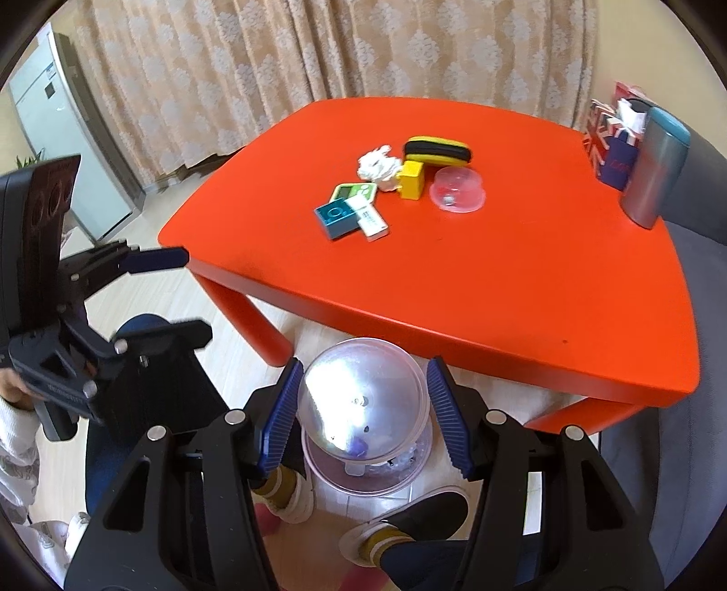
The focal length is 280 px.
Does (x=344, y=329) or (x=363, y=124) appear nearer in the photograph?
(x=344, y=329)

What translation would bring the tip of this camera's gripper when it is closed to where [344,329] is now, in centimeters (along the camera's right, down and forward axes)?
(-1.8, -0.5, 11.9)

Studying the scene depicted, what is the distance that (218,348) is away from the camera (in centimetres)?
78.0

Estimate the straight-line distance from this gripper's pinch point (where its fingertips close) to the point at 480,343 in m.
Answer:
0.101

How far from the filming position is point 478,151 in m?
0.335

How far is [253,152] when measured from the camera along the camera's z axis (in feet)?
1.441

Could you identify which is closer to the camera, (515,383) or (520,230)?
(520,230)

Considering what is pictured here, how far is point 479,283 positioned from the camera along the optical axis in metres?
0.215

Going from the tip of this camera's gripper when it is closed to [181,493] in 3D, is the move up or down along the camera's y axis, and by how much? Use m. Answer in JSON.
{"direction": "down", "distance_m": 0.021}

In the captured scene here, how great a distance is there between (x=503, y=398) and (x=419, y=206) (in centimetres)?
53.9

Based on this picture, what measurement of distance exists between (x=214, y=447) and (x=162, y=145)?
1.985m

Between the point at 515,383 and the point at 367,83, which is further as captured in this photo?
the point at 367,83

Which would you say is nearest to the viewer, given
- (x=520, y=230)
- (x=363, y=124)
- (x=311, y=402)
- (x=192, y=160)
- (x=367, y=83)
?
(x=311, y=402)

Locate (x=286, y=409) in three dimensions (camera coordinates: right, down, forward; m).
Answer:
(-0.028, 0.041, 0.092)

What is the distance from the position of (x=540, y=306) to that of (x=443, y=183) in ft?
0.516

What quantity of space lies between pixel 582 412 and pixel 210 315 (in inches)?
40.50

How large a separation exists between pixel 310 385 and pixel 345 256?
15.7 centimetres

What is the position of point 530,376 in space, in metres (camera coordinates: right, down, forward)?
(0.132, 0.065, 0.187)

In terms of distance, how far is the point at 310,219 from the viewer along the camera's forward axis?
0.292 metres

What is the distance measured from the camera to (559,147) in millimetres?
336

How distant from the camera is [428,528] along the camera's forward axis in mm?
392

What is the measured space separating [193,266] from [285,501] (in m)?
0.474

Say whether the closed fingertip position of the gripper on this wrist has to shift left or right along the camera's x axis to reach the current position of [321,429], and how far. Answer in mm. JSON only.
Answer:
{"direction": "left", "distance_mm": 19}

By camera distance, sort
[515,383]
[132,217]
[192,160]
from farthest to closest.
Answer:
[132,217]
[192,160]
[515,383]

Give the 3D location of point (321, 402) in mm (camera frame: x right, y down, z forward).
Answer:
(-18, 45, 110)

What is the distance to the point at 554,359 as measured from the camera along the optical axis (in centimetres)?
16.7

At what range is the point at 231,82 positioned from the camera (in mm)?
966
